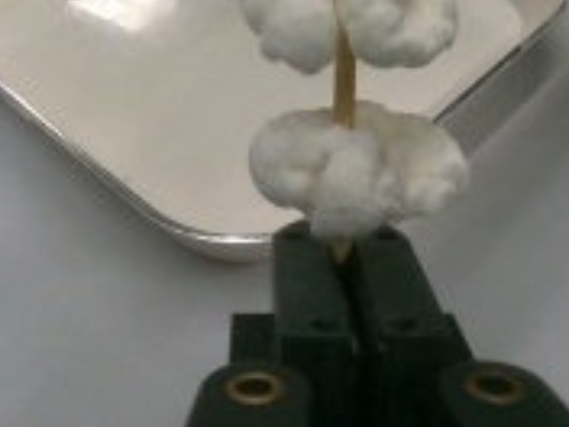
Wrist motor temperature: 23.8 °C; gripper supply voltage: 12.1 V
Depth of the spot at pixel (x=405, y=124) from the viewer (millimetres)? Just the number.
100
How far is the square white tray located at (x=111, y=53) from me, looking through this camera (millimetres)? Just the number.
204
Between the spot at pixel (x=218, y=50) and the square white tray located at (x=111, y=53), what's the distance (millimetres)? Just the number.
31
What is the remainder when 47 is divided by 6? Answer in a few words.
The remainder is 5.
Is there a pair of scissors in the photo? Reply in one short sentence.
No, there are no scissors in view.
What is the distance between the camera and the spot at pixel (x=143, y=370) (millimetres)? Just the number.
146
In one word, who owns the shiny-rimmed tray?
Unknown
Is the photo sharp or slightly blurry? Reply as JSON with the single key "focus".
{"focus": "slightly blurry"}
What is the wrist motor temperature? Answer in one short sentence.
The wrist motor temperature is 23.8 °C.
